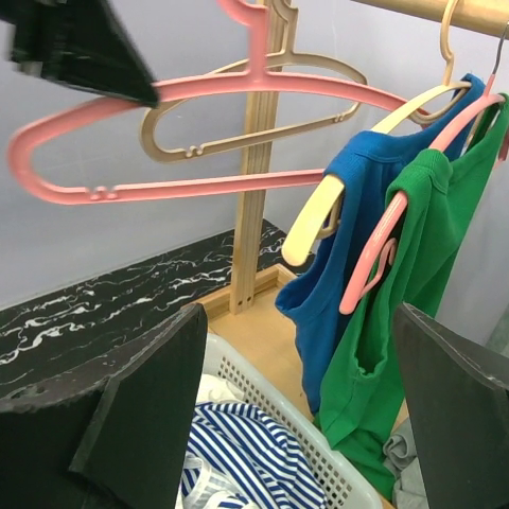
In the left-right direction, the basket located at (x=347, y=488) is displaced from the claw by 56 mm to the right.
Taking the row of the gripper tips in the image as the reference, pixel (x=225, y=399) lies below it.
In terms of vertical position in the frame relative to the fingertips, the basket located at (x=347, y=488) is further down.
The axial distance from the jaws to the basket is 24 mm.
